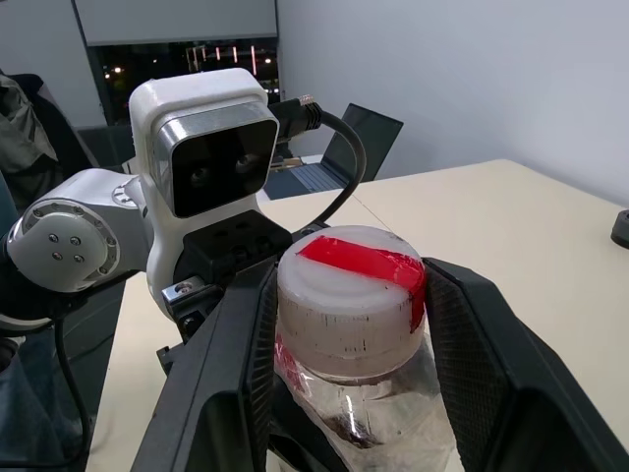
Tell me the distance between the camera and the white cap at pixel [351, 293]. Give it in centimetres.
8.6 centimeters from the camera.
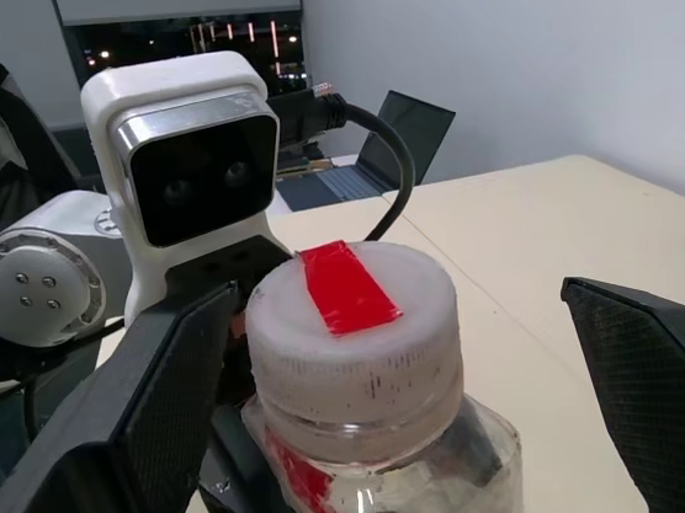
Tell me the distance between the camera and the point at [658, 438]. Give it in centimetres.
7.2 centimeters from the camera.
